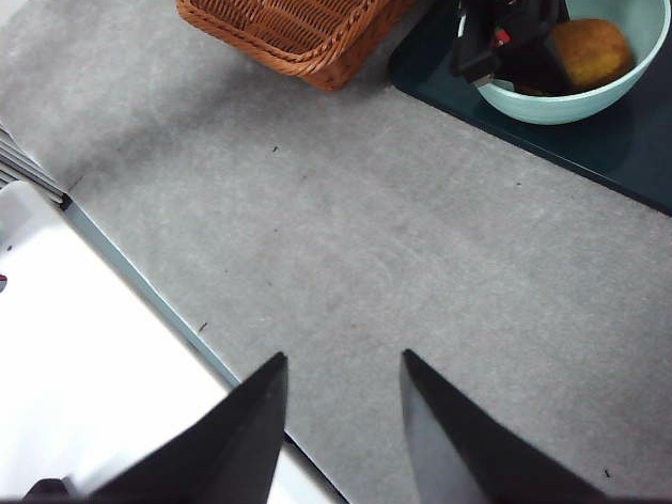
- Estimate how far the surface at column 94, row 472 lies from the surface at column 623, row 340 in the physical scene.
- 0.355 m
- Estimate how far the surface at column 90, row 116 lies from the surface at column 581, row 295 in the physical scene.
- 0.478 m
- Estimate how far the surface at column 48, row 80 lies from the surface at column 591, row 466 in the physical scene.
- 0.624 m
- Which of the surface at column 623, row 340 or the surface at column 94, row 472 is the shorter distance from the camera?
- the surface at column 623, row 340
